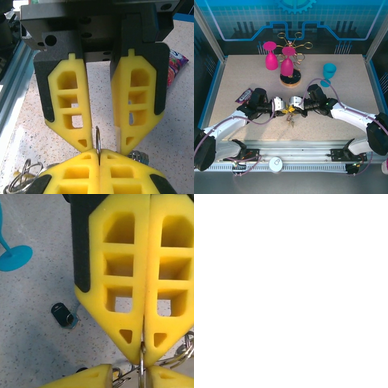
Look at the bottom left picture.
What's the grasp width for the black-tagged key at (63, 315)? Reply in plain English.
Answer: Best guess: 2.3cm.
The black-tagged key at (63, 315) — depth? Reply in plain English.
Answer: It's 30.0cm away.
